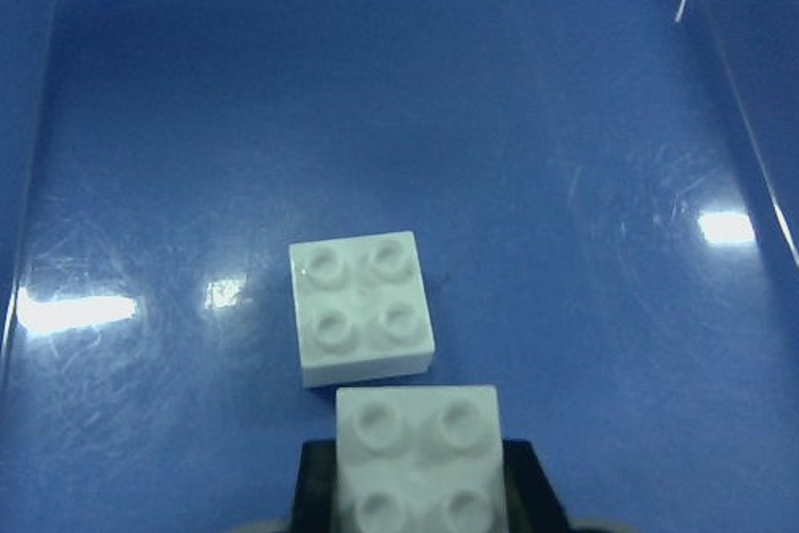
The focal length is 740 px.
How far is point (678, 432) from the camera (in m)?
0.189
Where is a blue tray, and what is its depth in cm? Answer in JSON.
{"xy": [570, 63], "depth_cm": 24.1}
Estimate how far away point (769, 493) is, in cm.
18.3
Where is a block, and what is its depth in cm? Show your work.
Pixel: (420, 466)
Edges: (338, 476), (501, 474)
Apparent size = sqrt((501 - 338)^2 + (476 - 474)^2) = 163 px
Real size: about 3.1 cm
Depth = focal length * real size / apparent size = 740 * 3.1 / 163 = 14.1 cm
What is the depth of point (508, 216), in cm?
21.5
